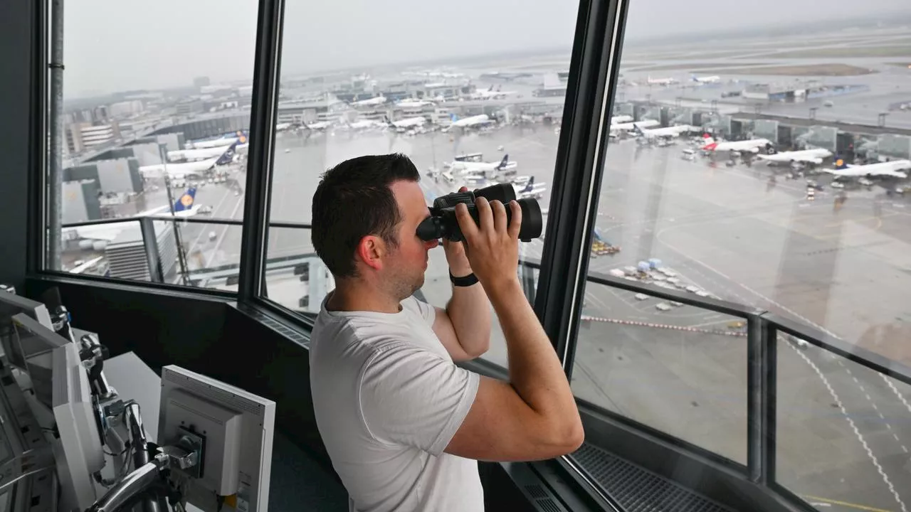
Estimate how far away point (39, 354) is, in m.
1.69
